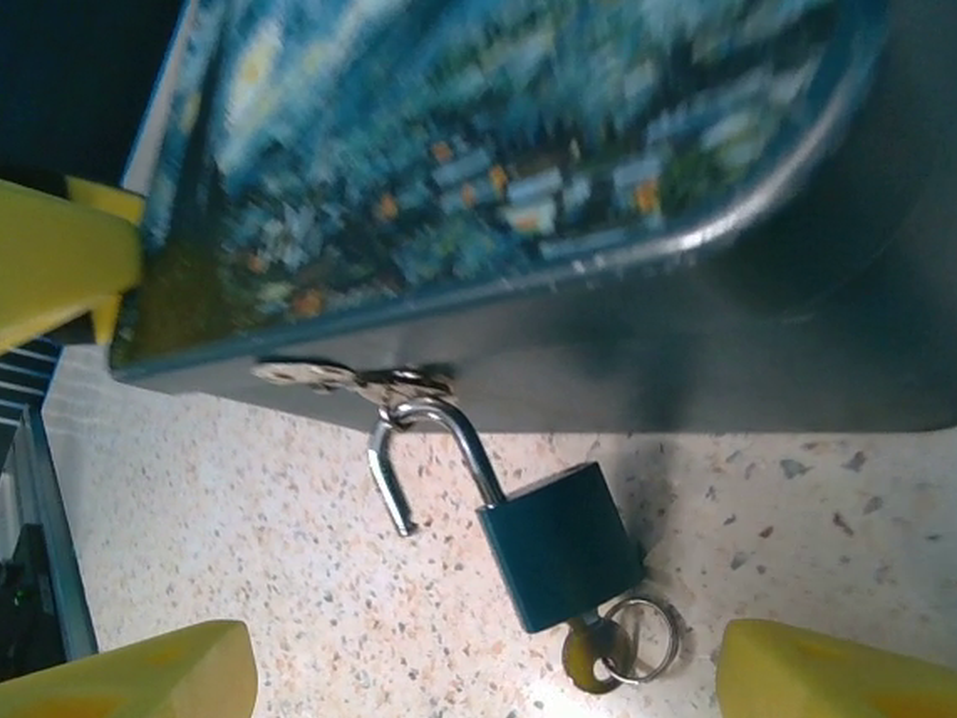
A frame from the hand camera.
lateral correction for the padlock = right
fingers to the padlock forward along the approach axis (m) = 0.023
